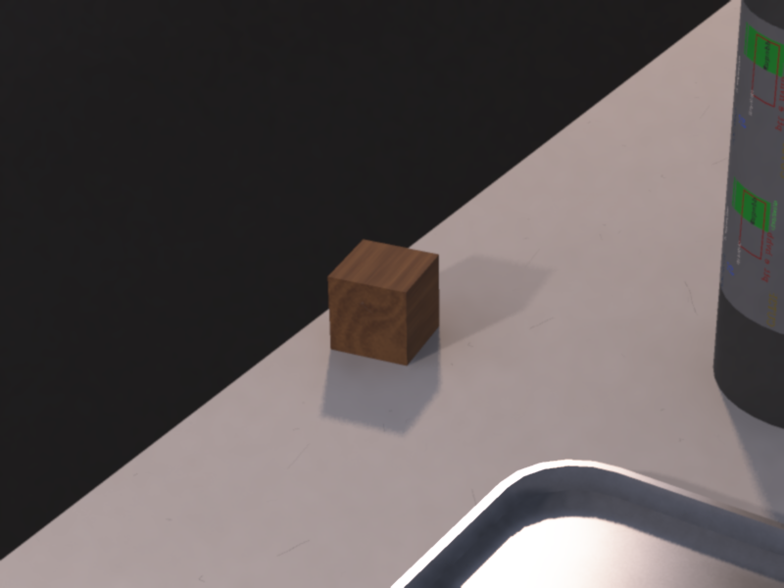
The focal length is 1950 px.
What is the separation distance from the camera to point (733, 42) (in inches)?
41.43

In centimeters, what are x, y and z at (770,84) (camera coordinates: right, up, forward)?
(13.0, 7.2, 67.3)

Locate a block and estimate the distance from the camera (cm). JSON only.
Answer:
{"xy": [384, 302], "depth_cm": 76.0}

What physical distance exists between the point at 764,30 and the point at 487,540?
0.198 metres

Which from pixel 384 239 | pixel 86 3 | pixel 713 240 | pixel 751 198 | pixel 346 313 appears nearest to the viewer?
pixel 751 198

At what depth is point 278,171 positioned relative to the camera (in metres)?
1.176

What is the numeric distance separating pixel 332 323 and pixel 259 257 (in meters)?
0.411

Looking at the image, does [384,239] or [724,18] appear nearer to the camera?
[724,18]

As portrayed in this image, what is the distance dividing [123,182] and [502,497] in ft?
1.432

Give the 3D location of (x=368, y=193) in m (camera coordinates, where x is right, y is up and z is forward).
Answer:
(-0.015, 0.066, 1.275)

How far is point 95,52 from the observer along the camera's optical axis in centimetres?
100.0

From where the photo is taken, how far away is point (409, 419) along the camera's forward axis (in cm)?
73.7

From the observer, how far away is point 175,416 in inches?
45.25

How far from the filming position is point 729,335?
2.413 ft

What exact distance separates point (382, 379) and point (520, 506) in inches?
3.99

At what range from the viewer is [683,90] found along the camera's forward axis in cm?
99.8

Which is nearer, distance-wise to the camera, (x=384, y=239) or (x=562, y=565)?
(x=562, y=565)

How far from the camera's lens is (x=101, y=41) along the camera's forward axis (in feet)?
3.287
